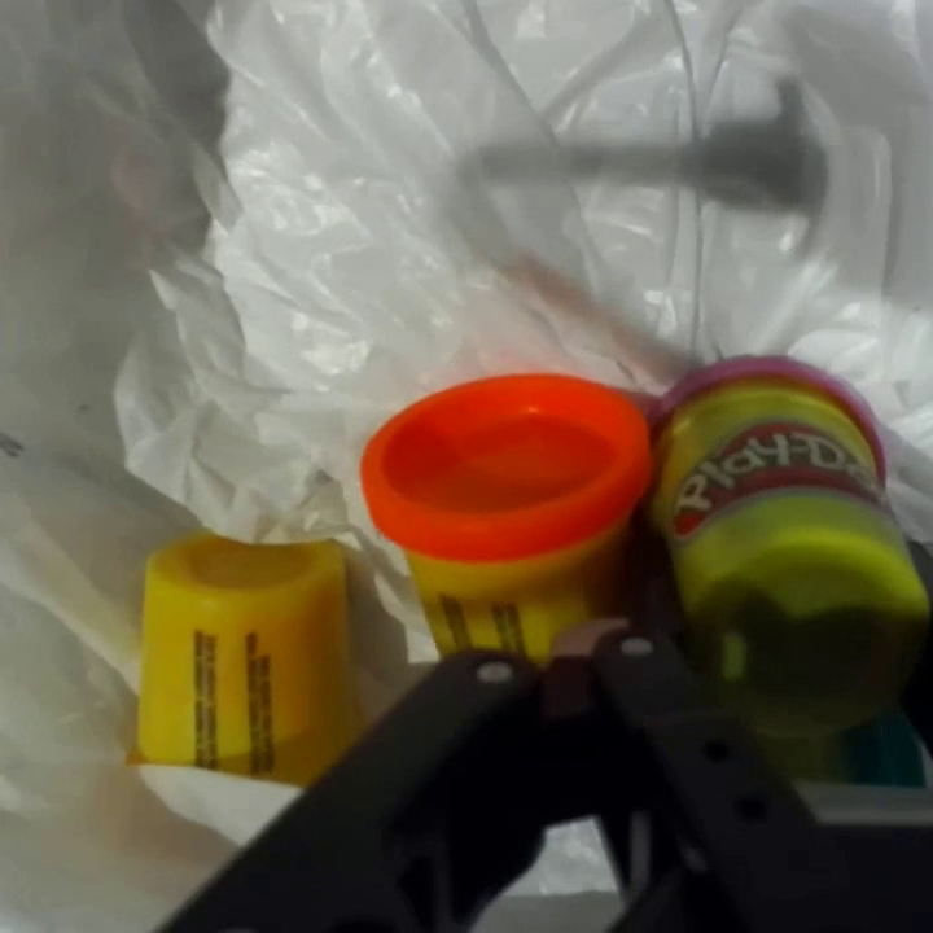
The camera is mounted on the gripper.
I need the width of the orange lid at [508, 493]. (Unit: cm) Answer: 4.9 cm
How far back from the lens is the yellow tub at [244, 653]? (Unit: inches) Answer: 7.0 in
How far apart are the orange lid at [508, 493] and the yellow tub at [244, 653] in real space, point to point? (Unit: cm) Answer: 6.2 cm
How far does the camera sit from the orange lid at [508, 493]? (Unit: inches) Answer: 6.4 in
